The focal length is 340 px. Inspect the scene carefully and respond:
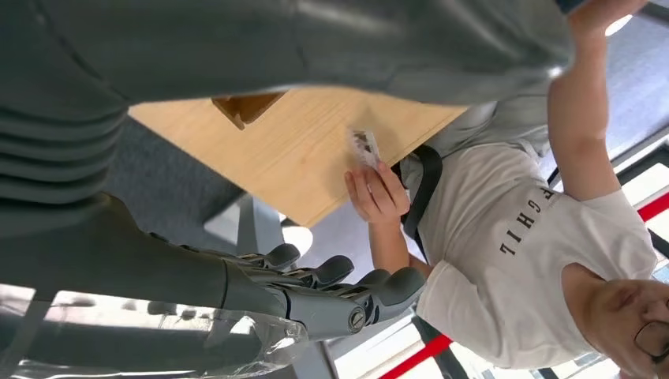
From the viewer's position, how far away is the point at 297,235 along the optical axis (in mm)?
1805

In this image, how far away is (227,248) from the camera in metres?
1.695
